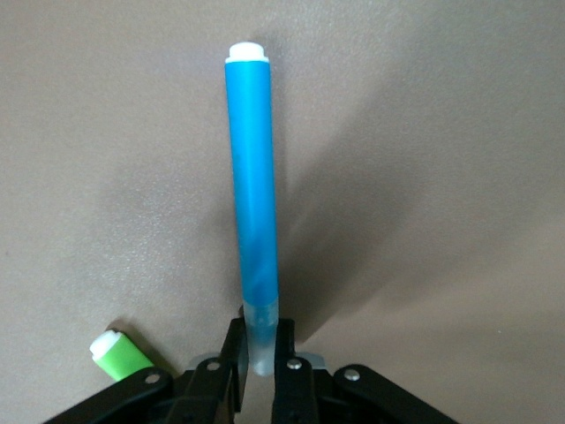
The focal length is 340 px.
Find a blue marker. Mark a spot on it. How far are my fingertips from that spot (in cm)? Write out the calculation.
Where the fingertips would meet: at (262, 337), depth ≈ 16.4 cm
Blue marker: at (252, 203), depth ≈ 12.1 cm
Forward = object depth - fingertip depth = 12.1 - 16.4 = -4.3 cm
Right of the fingertips ≈ -0.1 cm
Down from the fingertips ≈ -6.3 cm
Distance = sqrt(forward^2 + right^2 + down^2) = sqrt((-4.3)^2 + (-0.1)^2 + (-6.3)^2) = 7.6 cm
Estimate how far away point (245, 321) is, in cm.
14.6
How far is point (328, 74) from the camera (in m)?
0.127
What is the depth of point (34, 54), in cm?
12.6
